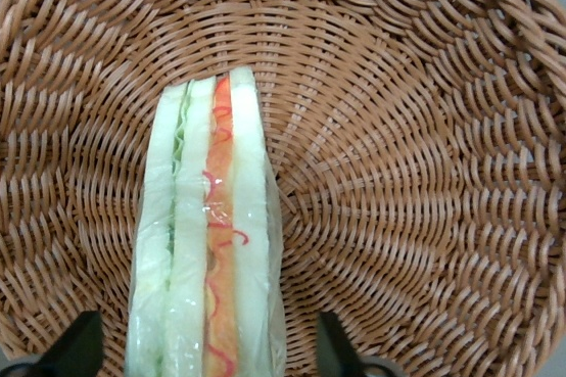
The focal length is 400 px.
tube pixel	not found
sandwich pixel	[207, 271]
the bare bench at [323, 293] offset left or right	not in the image
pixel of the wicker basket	[403, 147]
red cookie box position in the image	not in the image
